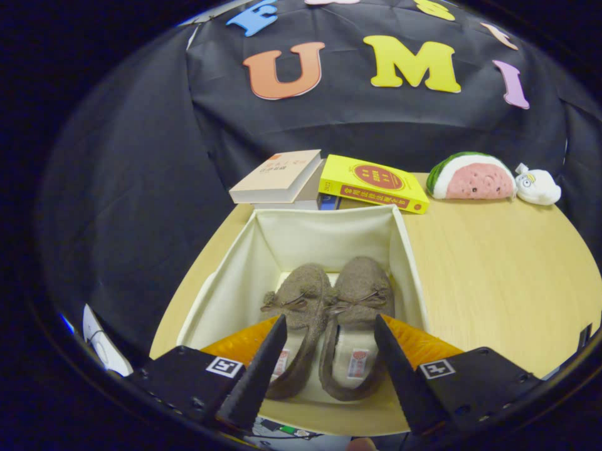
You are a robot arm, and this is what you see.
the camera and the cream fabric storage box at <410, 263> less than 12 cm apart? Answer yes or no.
No.
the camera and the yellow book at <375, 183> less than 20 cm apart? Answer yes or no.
No.
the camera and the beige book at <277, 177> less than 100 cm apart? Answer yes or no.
Yes.
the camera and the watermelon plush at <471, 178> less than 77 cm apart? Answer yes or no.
Yes.
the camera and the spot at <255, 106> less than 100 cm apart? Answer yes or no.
Yes.
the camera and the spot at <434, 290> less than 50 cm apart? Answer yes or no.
Yes.
